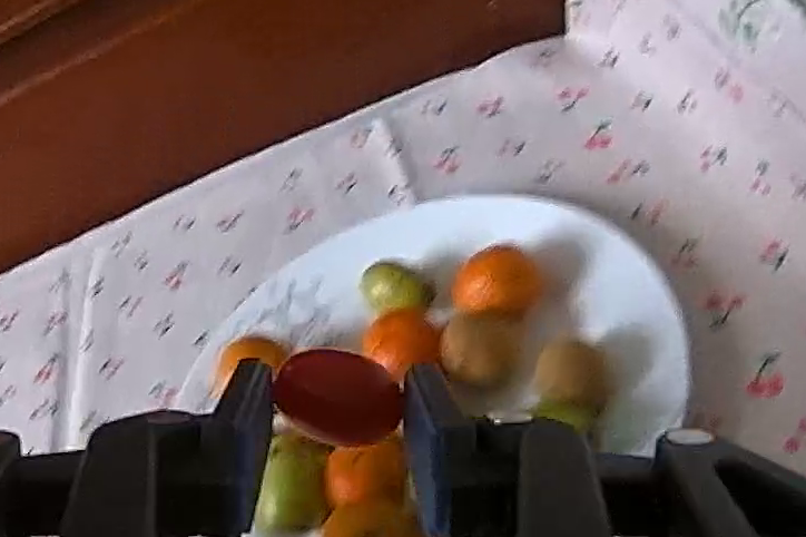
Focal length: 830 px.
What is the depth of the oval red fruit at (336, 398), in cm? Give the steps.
True size ≈ 1.6 cm
Opposite edges: (328, 444), (346, 351)
Size in the image = √((346 - 328)² + (444 - 351)²) = 95 px
Depth = focal length × true size / size in the image = 830 × 1.6 / 95 = 14.0 cm
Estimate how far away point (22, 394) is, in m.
0.405
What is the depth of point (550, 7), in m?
0.439
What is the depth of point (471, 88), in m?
0.436
